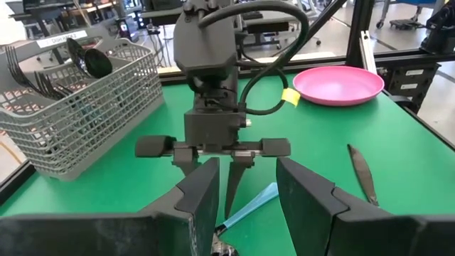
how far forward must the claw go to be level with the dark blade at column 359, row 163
212 mm
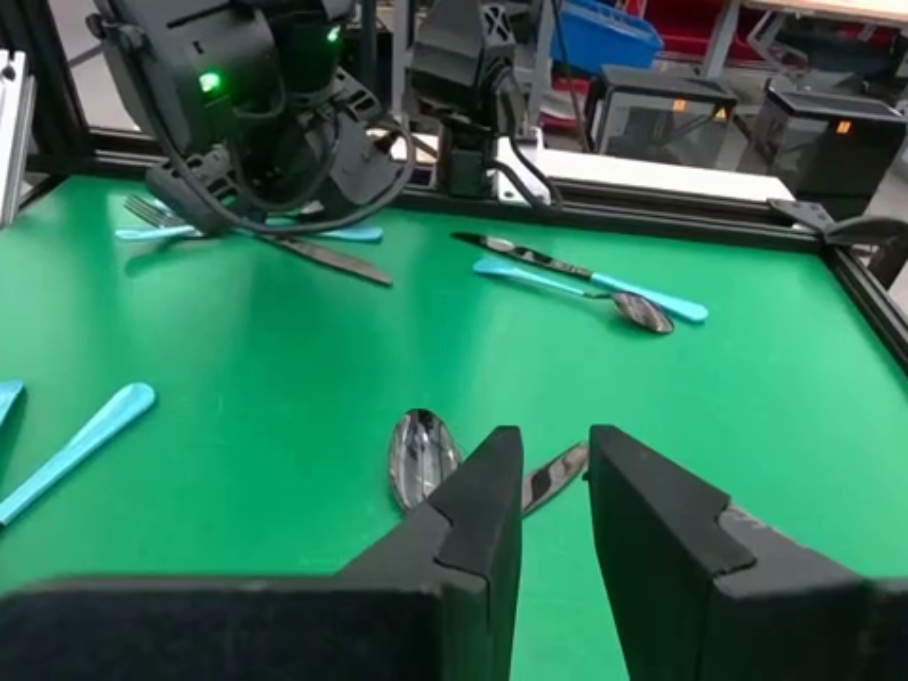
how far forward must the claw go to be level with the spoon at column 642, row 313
359 mm
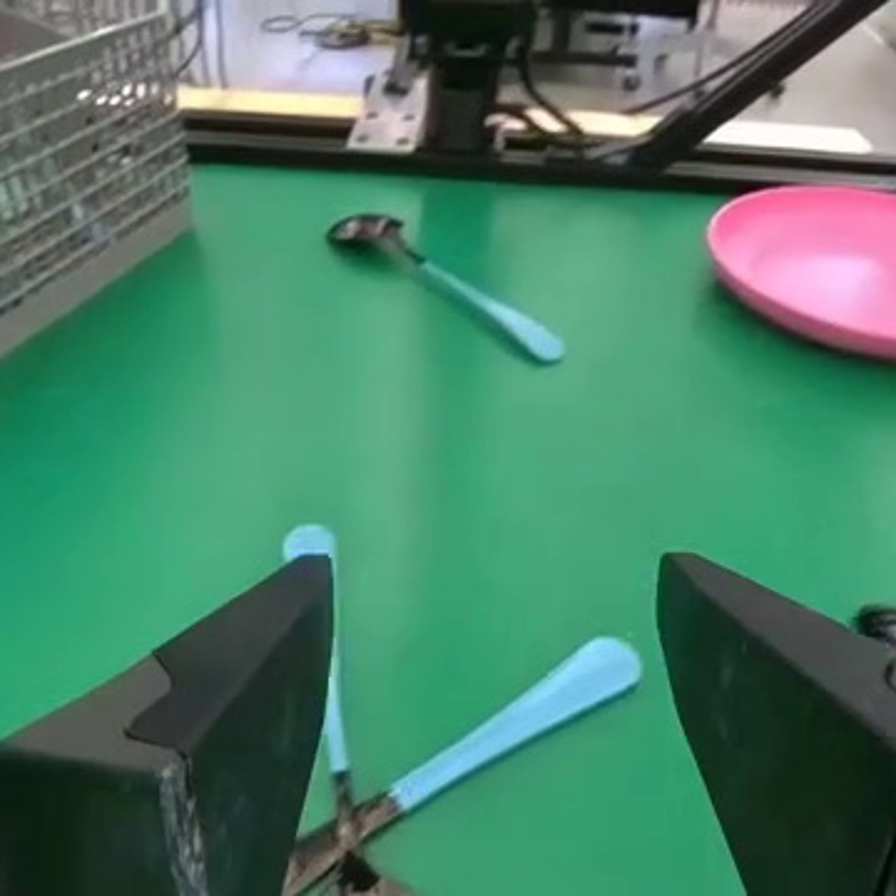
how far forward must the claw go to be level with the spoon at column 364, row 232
429 mm
